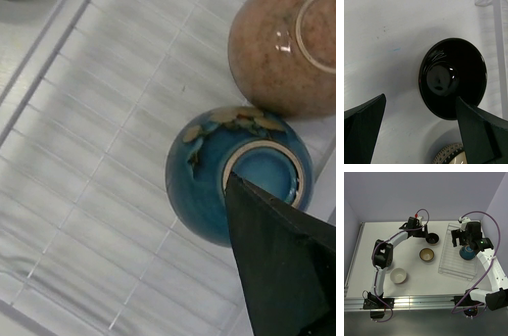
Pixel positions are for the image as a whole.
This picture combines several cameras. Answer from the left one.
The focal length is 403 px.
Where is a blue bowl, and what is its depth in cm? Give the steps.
Pixel: (206, 168)
Edges: (171, 203), (299, 137)
Size in pixels = √((299 − 171)² + (203 − 137)²) = 144 px
True size ≈ 11.3 cm
Depth = focal length × true size / size in pixels = 403 × 11.3 / 144 = 31.6 cm
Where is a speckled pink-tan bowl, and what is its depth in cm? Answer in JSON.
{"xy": [288, 55], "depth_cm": 30.5}
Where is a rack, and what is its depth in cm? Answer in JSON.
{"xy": [95, 95], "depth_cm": 39.9}
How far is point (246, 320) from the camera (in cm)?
39.8
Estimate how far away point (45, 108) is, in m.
0.396
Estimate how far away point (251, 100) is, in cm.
35.1
